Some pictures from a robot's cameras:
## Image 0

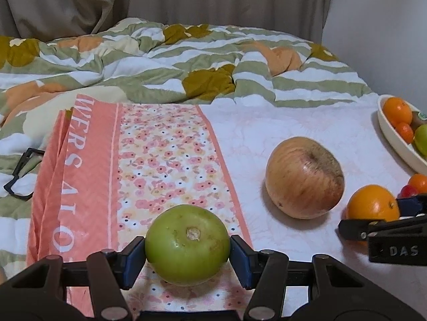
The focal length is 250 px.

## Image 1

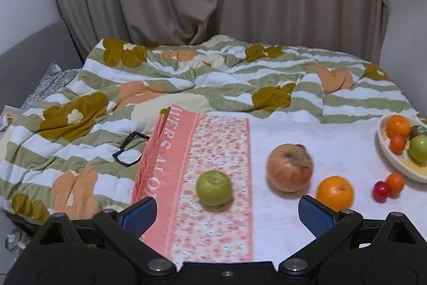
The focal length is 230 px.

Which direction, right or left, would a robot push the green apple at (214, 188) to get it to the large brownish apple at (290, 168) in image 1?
Right.
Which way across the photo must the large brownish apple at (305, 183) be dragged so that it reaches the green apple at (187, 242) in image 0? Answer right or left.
Left.
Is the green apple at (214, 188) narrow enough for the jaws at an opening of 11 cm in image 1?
Yes.
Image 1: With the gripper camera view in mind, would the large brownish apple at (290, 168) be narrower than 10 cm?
Yes.
